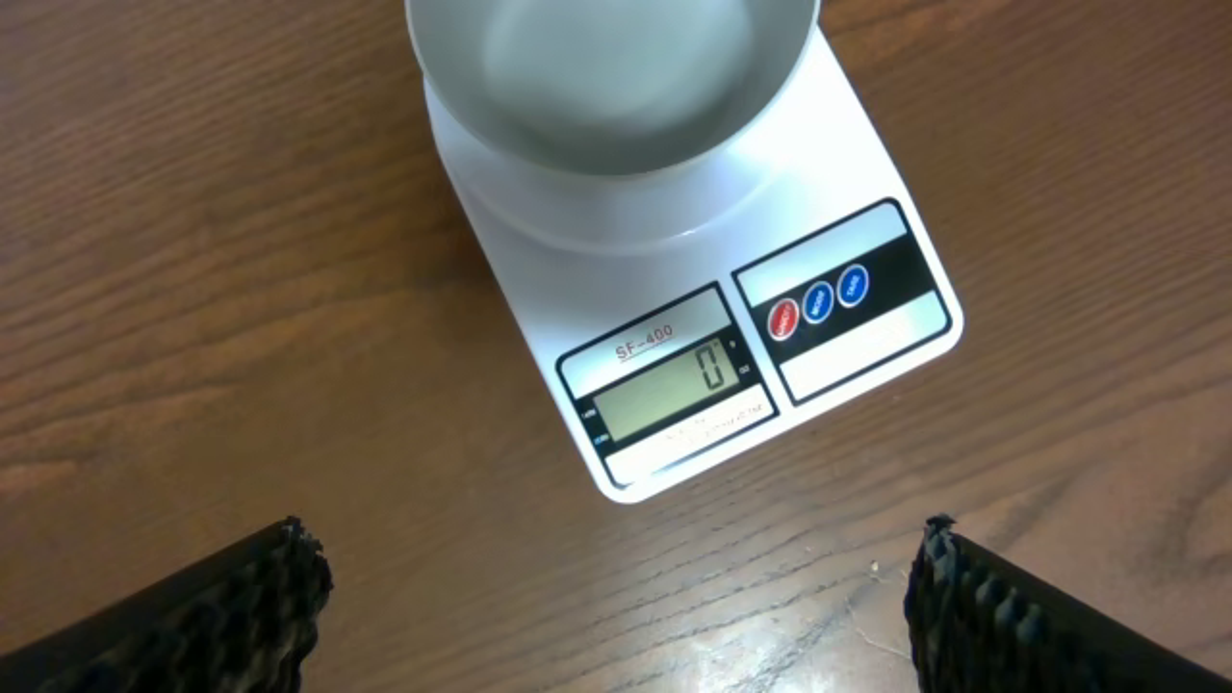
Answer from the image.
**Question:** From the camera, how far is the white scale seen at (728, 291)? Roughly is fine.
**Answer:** 23 centimeters

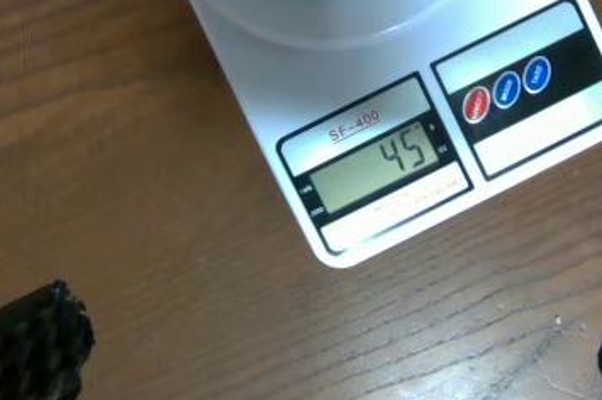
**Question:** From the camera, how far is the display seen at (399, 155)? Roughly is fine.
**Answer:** 23 centimeters

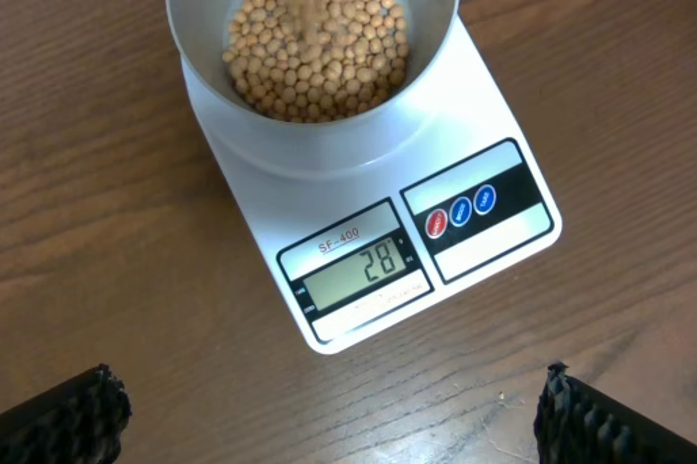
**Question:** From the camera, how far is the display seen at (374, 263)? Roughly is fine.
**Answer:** 23 centimeters

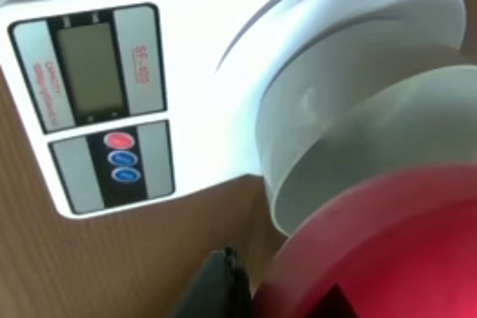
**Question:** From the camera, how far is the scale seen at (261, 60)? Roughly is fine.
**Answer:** 26 centimeters

